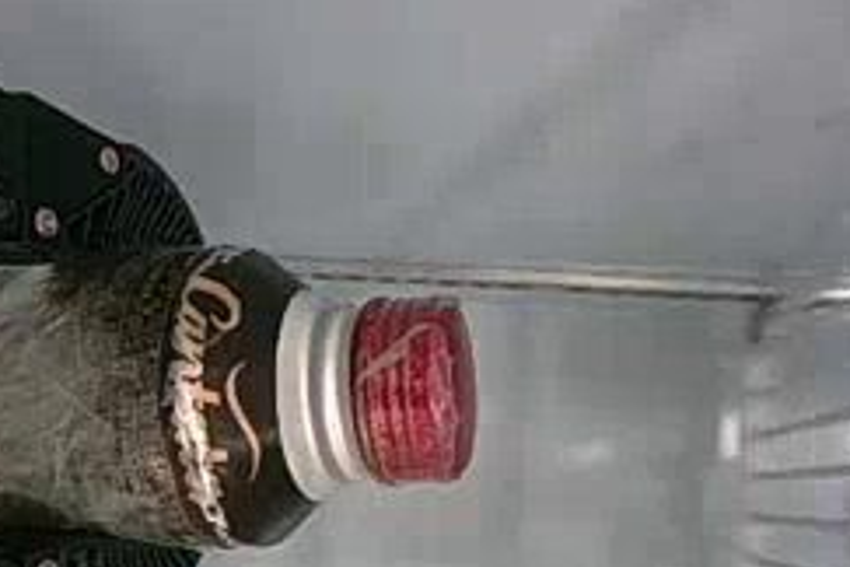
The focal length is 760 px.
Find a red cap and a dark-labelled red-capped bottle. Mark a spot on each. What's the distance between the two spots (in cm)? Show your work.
Red cap: pixel (414, 351), depth ~ 12.5 cm
Dark-labelled red-capped bottle: pixel (155, 397), depth ~ 12.6 cm
Difference across the image ~ 4.4 cm
Depth difference = 12.6 - 12.5 = 0.1 cm
Distance = sqrt(difference across the image**2 + depth difference**2) = sqrt(4.4**2 + 0.1**2) = 4.4 cm
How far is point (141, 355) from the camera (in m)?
0.128
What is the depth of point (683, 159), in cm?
20.8
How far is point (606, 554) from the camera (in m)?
0.341
